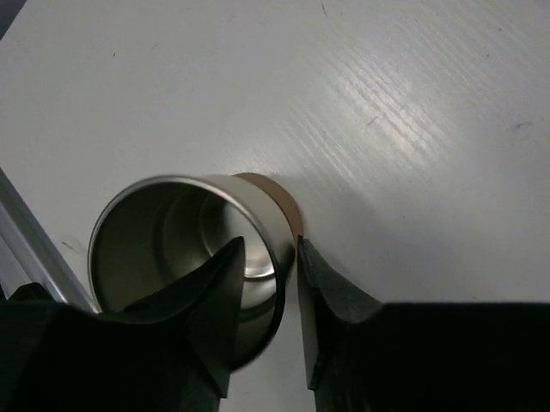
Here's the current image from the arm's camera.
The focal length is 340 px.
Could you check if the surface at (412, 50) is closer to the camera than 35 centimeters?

Yes

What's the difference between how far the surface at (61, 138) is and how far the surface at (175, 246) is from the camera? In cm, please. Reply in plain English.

Just about 7 centimeters.

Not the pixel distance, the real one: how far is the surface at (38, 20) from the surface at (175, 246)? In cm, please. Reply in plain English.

~21 centimeters

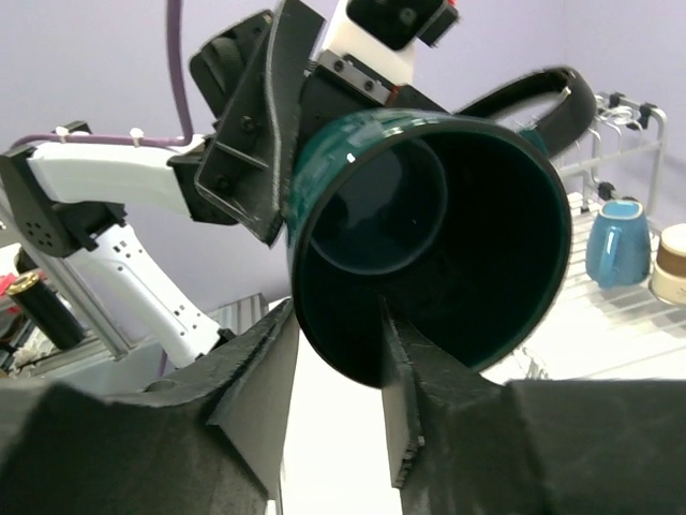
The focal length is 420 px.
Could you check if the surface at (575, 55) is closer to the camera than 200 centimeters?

Yes

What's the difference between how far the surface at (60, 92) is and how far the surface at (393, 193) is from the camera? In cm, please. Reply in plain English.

Just about 45 centimeters.

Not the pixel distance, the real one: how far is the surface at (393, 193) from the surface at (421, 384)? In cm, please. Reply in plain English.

~13 centimeters

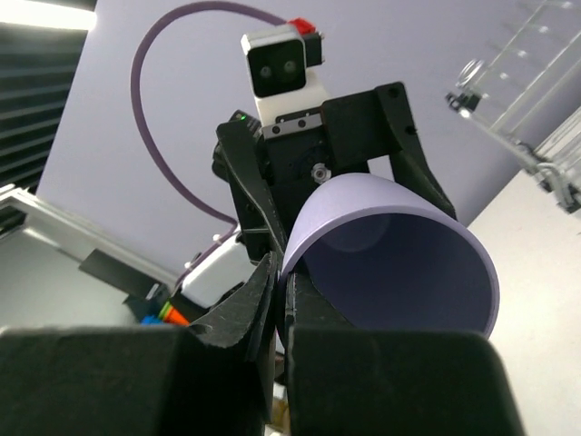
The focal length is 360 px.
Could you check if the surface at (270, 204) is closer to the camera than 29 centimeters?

Yes

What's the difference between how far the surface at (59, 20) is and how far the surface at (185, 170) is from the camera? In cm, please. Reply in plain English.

Just about 135 centimeters.

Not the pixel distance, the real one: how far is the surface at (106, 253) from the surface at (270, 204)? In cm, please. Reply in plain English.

~87 centimeters

